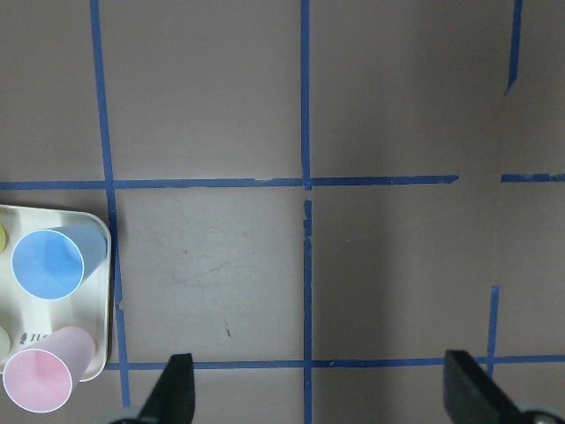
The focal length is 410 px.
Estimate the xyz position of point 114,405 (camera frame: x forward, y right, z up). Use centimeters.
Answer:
(54.5, -22.7, -25.5)

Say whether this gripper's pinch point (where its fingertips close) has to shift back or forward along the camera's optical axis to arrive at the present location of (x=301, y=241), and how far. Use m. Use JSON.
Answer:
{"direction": "forward", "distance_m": 0.351}

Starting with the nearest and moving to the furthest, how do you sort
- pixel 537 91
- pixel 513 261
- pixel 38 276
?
pixel 38 276
pixel 537 91
pixel 513 261

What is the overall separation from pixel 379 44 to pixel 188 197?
288 millimetres

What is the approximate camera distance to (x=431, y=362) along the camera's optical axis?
539 mm

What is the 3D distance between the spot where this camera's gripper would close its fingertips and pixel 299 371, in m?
0.407

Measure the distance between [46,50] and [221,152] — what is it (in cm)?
23.1

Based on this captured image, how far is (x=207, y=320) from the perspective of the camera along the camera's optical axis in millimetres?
527

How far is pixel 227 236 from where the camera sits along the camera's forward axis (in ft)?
1.670

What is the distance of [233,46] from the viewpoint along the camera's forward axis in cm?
47.2

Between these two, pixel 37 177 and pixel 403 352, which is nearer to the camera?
pixel 37 177

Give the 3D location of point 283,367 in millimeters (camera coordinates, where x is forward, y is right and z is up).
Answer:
(538, -1, -203)

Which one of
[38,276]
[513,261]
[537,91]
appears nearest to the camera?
[38,276]

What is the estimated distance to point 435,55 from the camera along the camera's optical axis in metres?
0.476

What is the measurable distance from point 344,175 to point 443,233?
0.475ft

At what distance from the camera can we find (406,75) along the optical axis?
1.572ft

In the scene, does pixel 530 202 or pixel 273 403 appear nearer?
pixel 530 202

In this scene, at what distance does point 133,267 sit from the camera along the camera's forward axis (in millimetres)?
514

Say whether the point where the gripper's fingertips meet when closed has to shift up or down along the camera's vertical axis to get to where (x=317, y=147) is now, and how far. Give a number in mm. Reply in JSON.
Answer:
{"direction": "up", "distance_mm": 138}

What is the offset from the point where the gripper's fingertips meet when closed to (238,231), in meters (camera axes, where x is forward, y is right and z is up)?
(0.348, -0.070, 0.035)

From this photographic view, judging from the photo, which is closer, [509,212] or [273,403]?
[509,212]

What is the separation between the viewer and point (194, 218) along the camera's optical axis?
505 millimetres

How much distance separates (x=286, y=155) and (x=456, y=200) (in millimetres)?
216

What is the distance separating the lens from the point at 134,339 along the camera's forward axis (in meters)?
0.530

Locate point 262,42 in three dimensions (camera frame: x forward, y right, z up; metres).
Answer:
(0.472, -0.026, 0.197)

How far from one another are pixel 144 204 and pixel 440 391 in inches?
17.93

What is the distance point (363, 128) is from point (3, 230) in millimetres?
455
